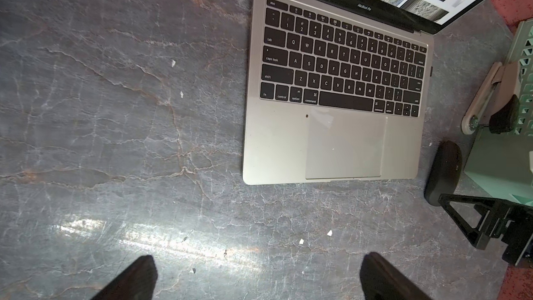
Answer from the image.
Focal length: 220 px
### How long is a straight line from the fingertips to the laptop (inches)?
10.3 in

